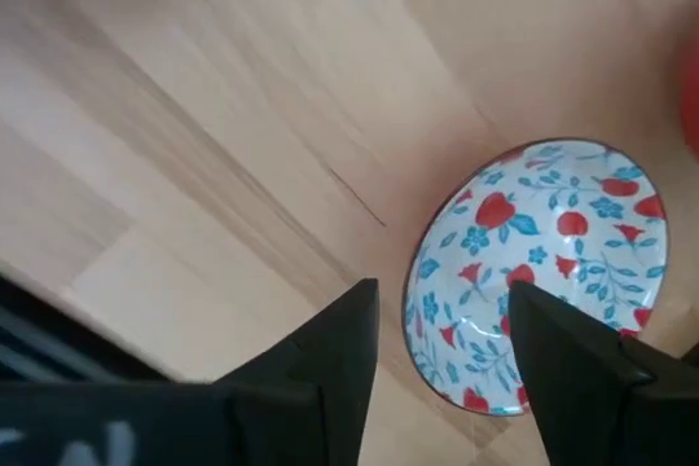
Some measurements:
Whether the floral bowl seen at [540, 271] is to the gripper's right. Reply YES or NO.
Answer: YES.
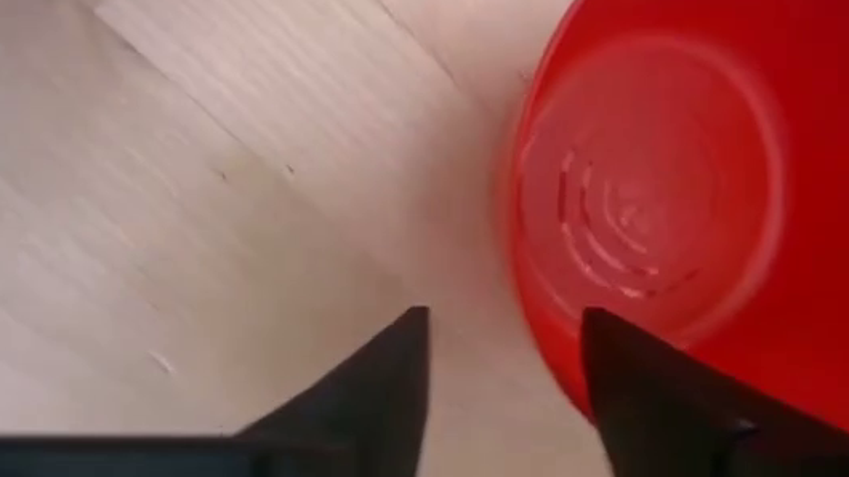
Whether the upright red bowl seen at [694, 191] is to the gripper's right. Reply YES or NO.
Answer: YES.
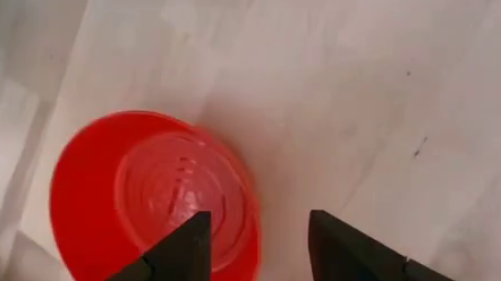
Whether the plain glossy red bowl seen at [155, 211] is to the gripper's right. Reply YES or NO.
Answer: NO.
